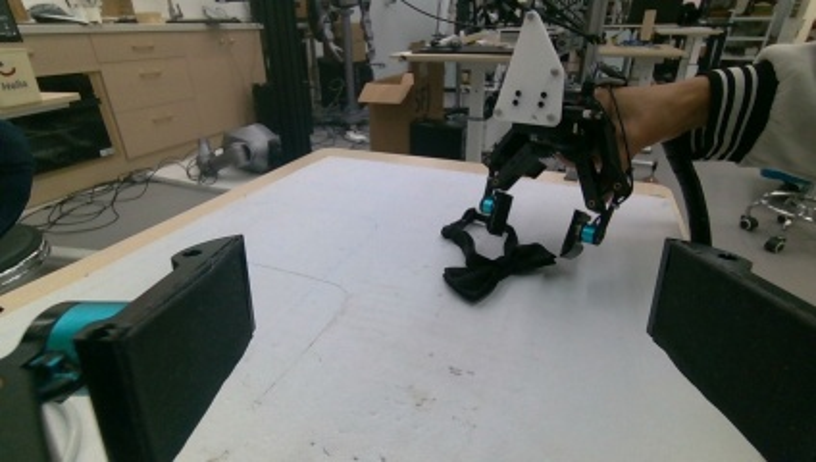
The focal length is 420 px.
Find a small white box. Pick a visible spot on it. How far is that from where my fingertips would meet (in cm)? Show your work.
Where the fingertips would meet: at (443, 258), depth ≈ 11.4 cm
Small white box: at (24, 87), depth ≈ 120.5 cm
Forward = object depth − fingertip depth = 120.5 − 11.4 = 109.1 cm
Right of the fingertips ≈ -112.6 cm
Down from the fingertips ≈ -42.3 cm
Straight-line distance = √(forward² + right² + down²) = √(109.1² + (-112.6)² + (-42.3)²) = 162.4 cm
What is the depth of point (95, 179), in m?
2.434
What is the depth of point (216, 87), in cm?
306.2
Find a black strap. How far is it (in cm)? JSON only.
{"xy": [474, 280], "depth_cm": 34.3}
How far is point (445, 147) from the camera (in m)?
2.274
